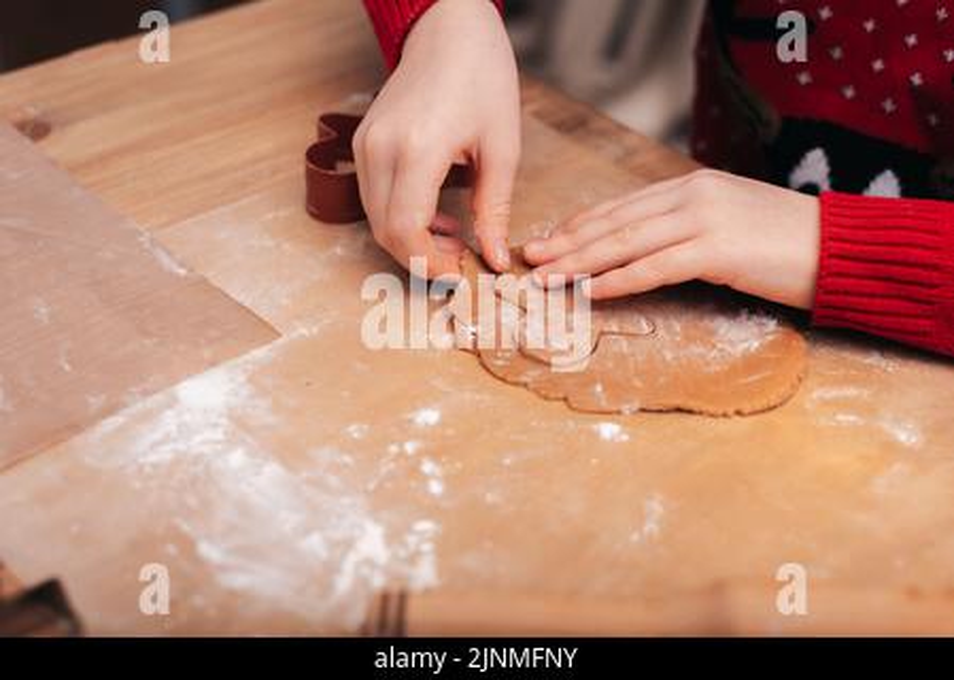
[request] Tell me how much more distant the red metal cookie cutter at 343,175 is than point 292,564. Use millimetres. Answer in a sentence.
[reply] I'd say 144 mm.
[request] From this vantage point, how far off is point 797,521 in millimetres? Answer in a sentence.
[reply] Its depth is about 668 mm.
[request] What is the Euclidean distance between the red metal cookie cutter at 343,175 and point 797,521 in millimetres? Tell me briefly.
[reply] Straight line: 284 mm.
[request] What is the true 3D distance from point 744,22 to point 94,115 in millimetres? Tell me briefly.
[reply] roughly 372 mm
